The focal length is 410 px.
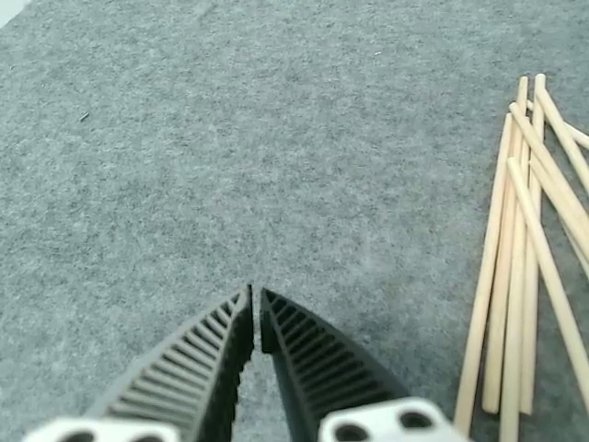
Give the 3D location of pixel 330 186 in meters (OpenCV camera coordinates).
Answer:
(0.020, -0.020, 0.208)

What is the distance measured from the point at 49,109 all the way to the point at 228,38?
12.8 cm

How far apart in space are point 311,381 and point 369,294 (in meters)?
0.09

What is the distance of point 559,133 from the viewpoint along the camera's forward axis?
193mm

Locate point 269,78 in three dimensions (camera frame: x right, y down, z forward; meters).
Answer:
(-0.014, -0.090, 0.253)

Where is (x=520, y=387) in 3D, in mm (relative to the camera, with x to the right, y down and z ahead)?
(81, 57, 148)

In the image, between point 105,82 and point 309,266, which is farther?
point 105,82

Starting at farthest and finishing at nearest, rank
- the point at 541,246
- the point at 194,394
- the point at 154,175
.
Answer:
the point at 154,175 → the point at 541,246 → the point at 194,394

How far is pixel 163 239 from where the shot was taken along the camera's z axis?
8.32 inches

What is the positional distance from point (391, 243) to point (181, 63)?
0.19m

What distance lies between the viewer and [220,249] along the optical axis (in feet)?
0.67

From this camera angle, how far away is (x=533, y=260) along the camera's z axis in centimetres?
16.7

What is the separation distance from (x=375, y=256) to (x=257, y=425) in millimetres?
84

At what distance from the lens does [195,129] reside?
0.24 meters

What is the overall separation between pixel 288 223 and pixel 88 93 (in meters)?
0.18

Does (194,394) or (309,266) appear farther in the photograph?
(309,266)

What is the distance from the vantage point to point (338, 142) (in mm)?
221

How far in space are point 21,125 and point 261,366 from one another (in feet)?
0.76

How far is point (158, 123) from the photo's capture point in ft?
0.83

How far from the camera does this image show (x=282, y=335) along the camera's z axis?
103 mm

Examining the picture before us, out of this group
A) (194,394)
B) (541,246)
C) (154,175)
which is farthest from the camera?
(154,175)

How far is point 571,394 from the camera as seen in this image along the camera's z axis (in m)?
0.14
